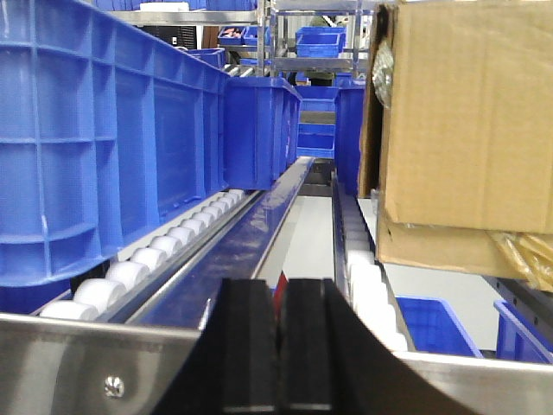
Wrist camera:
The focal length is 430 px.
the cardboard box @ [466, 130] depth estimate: 29.8 centimetres
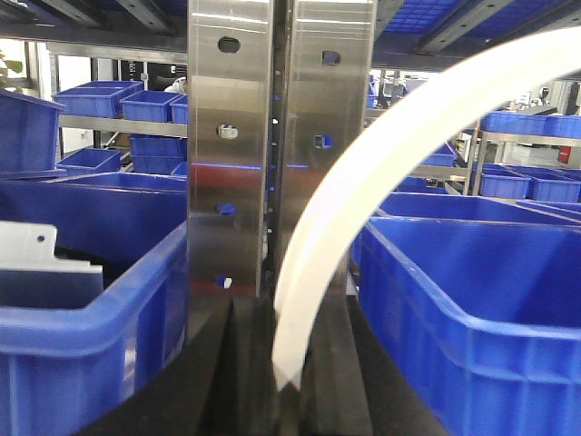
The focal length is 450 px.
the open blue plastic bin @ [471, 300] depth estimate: 67.1 centimetres
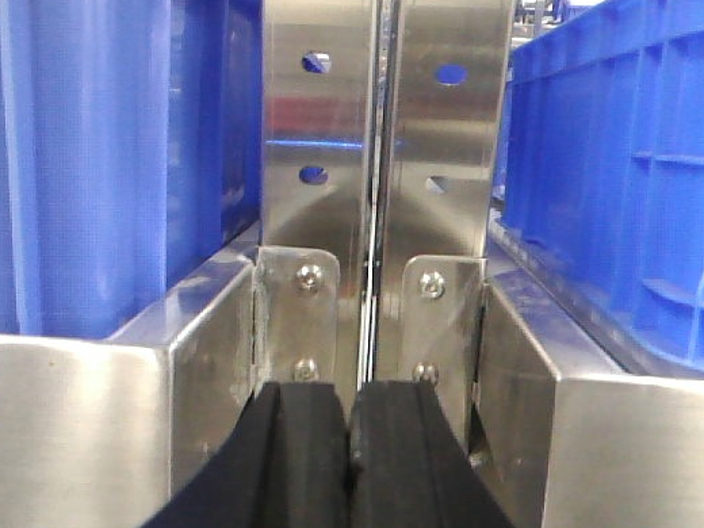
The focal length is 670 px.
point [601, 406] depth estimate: 21.8 centimetres
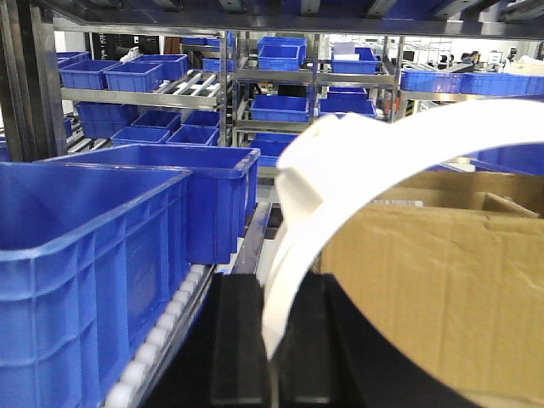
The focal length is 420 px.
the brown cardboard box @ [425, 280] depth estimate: 36.5 centimetres
